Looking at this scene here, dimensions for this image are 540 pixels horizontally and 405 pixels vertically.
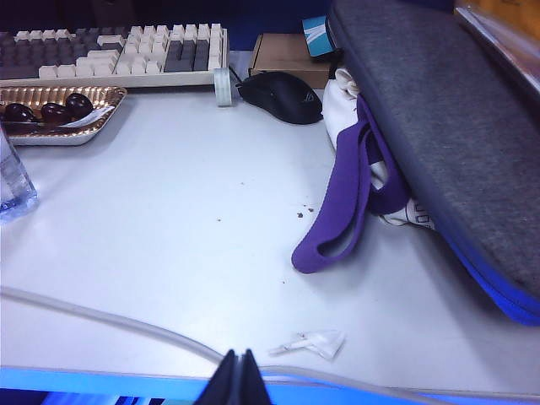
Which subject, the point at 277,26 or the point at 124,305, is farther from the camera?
the point at 277,26

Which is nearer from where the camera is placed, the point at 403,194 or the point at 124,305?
the point at 124,305

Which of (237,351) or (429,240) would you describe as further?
(429,240)

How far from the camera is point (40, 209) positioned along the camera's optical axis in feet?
1.110

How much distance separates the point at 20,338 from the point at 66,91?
1.180ft

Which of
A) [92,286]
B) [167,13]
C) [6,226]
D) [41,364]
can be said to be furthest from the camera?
[167,13]

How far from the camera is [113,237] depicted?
0.311 m

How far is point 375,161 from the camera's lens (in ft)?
1.016

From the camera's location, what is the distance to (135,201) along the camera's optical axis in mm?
348

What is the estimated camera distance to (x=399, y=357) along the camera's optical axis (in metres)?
0.228

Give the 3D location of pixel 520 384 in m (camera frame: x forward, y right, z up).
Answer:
(0.215, 0.138, -0.103)

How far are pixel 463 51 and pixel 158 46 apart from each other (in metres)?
0.397

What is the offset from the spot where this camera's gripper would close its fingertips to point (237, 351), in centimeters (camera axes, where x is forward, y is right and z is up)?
(13.5, -1.3, -5.3)

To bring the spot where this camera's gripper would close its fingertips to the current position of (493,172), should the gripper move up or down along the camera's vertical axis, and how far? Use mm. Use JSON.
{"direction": "up", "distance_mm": 57}

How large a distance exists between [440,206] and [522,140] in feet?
0.341

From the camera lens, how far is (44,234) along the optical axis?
0.313m

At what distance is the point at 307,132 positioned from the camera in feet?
1.471

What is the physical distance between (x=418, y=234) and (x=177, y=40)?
1.466ft

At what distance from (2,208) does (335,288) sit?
281mm

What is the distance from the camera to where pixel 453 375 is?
219mm

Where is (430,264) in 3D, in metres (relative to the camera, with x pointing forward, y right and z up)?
(0.286, 0.116, -0.047)

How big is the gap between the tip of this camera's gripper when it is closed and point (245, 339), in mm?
150

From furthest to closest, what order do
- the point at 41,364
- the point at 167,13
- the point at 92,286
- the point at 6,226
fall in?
the point at 167,13
the point at 6,226
the point at 92,286
the point at 41,364

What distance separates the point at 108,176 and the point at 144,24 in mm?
388

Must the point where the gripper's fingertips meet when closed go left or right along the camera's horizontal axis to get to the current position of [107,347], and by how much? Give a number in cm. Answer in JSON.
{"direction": "left", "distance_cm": 9.3}

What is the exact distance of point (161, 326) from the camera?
24.5 cm

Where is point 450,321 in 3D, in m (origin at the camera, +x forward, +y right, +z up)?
(0.247, 0.112, -0.077)
